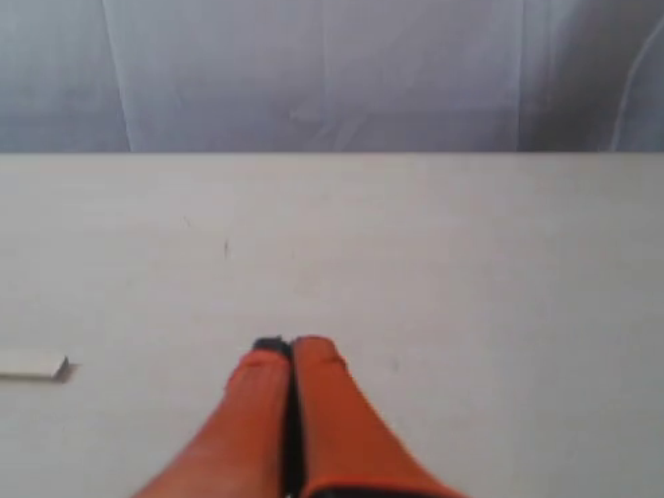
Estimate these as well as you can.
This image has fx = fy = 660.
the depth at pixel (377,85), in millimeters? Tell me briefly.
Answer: Pixel (377,85) is at a depth of 771 mm.
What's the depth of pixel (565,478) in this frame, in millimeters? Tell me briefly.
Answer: Looking through the camera, pixel (565,478) is about 361 mm away.
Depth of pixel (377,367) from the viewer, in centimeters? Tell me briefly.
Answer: Measured from the camera, pixel (377,367) is 42.8 cm away.
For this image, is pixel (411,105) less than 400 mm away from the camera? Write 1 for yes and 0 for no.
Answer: 0
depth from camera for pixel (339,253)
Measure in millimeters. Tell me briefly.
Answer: Along the camera's viewing axis, pixel (339,253) is 541 mm out.
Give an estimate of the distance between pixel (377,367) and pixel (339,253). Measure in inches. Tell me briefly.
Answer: distance from pixel (377,367) to pixel (339,253) is roughly 5.3 in
